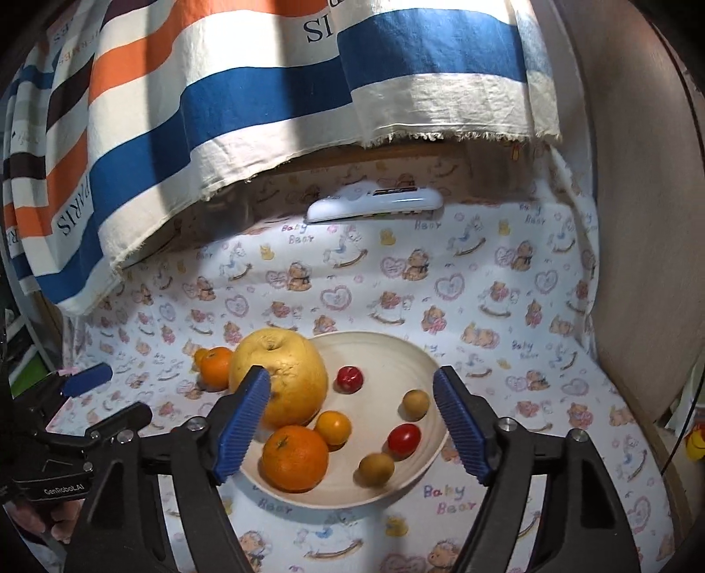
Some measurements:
I'd like to know the distance between the surface at (205, 267) and the surface at (306, 90).
1. 0.24m
2. 0.37m
1

If you stretched a string from the surface at (501, 214) straight to the surface at (276, 397), how long would it be?
1. 0.18m
2. 0.12m
3. 0.43m
4. 0.28m
4

please estimate depth for the surface at (366, 159)
1. 0.36m
2. 1.34m
3. 0.86m
4. 0.56m
1

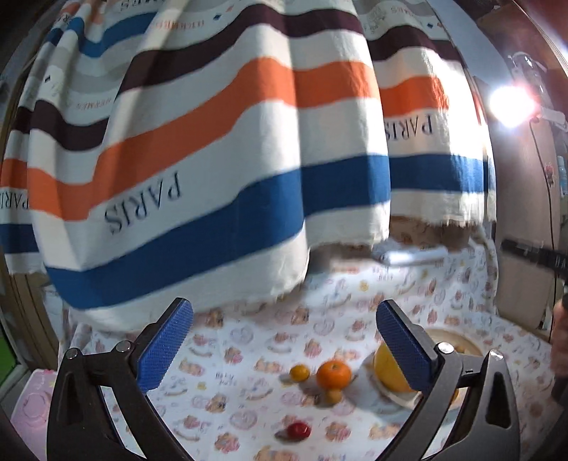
I'd like to know the distance between the surface at (262, 270) and the surface at (216, 418).
1. 0.22m
2. 0.14m
1

If you stretched a string from the surface at (227, 413) straight to the surface at (408, 79), how long would it be?
1. 1.49m
2. 0.59m
3. 0.94m
4. 0.37m
2

please estimate depth for the surface at (262, 270)
1. 0.12m
2. 0.07m
3. 0.21m
4. 0.04m
3

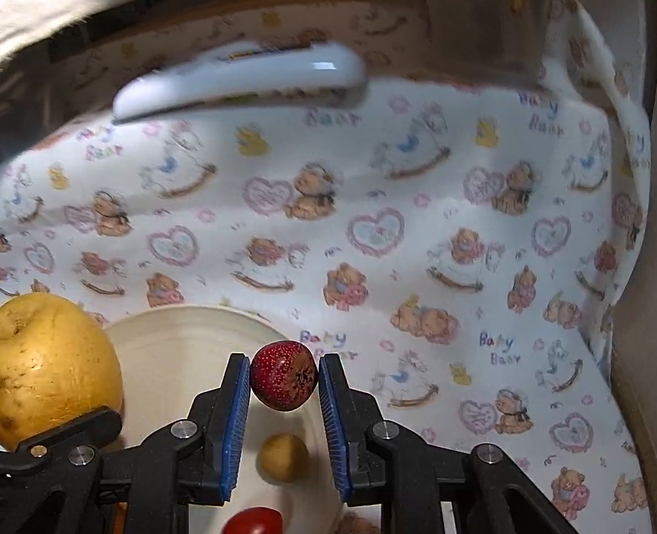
I'd like to know the distance between the surface at (190, 274) and the surface at (495, 90).
1. 0.23m
2. 0.40m
3. 1.20m
4. 0.69m
1

If you stretched a string from the surface at (534, 393) straight to the surface at (121, 110), how long would it be?
1. 0.32m
2. 0.17m
1

please estimate depth for the surface at (190, 274)
1. 0.12m
2. 0.06m
3. 0.03m
4. 0.23m
4

